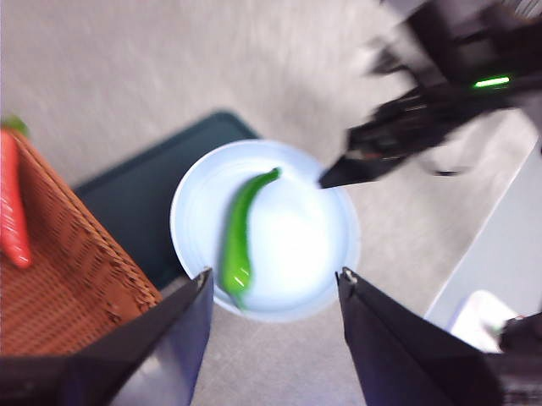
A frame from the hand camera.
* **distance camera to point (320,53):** 72.4 cm
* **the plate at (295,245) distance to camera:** 47.1 cm
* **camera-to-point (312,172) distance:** 48.9 cm
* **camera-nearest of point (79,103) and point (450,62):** point (450,62)
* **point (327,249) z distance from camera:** 48.3 cm
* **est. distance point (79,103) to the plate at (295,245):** 35.5 cm
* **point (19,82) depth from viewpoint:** 52.1 cm
